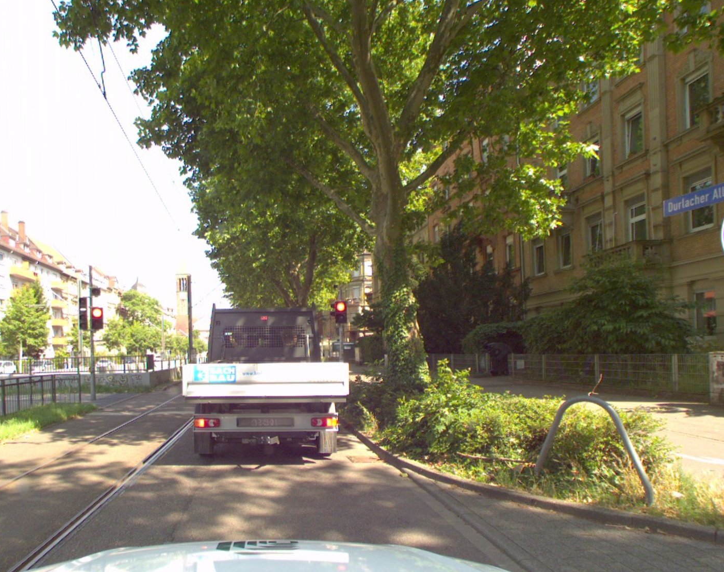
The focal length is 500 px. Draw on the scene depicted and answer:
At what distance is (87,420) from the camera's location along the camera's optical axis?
33.8 ft

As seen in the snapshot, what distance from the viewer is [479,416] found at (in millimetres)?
6372

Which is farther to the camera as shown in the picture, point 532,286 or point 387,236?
point 532,286

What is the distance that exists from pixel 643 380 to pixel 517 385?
3.49m

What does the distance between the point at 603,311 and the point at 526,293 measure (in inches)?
486

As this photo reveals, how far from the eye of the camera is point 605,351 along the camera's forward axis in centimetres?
1694

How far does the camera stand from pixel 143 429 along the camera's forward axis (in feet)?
29.7

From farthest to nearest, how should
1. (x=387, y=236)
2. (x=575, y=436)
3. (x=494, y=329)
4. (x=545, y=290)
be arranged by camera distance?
(x=545, y=290) → (x=494, y=329) → (x=387, y=236) → (x=575, y=436)

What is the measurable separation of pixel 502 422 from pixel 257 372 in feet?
9.76

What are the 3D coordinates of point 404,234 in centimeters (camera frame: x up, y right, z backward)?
(110, 80, -1193)

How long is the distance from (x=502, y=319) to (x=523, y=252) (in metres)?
4.65

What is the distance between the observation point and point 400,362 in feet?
37.6

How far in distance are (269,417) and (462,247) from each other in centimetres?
2381

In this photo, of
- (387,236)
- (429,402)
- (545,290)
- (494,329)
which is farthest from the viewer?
(545,290)

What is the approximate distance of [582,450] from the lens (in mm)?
5488

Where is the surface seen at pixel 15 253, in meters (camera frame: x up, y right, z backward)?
(4.53, -44.48, -57.24)

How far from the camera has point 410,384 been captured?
31.9 feet

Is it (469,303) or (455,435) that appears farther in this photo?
(469,303)

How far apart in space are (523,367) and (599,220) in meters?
10.0

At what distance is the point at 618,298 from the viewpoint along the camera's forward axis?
15.0m

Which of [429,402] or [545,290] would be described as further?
[545,290]

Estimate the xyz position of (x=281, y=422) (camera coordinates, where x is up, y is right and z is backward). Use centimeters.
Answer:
(-181, -110, -649)

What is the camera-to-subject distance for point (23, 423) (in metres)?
8.60
